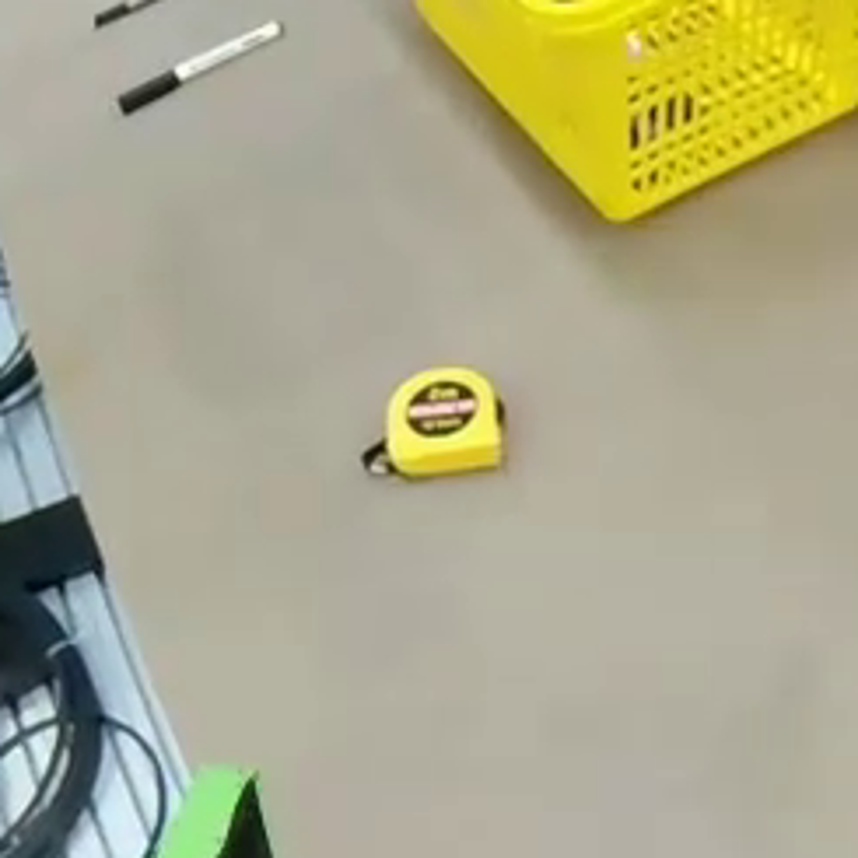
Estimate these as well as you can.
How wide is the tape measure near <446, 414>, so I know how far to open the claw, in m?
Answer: 0.063
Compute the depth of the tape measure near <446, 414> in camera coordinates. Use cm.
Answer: 66.8
